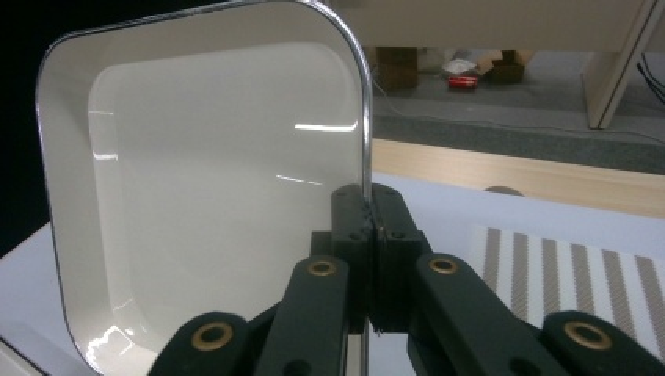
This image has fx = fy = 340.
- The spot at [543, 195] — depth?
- 368 mm.
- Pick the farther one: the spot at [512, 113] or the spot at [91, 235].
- The spot at [512, 113].
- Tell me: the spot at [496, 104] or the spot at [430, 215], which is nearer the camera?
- The spot at [430, 215].
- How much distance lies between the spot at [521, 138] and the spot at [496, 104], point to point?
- 306 mm.
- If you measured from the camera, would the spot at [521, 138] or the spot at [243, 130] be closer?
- The spot at [243, 130].
